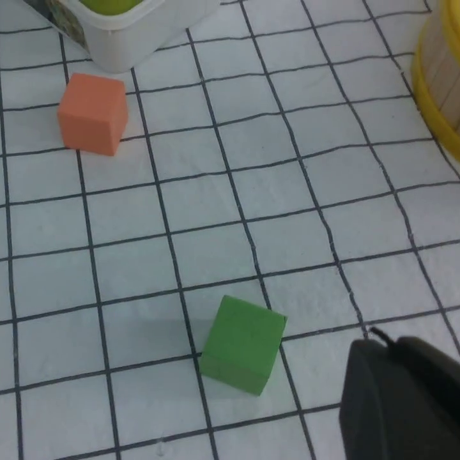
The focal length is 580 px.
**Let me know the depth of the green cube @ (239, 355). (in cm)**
28.3

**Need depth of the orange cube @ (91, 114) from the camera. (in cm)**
36.3

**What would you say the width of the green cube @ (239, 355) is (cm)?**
3.4

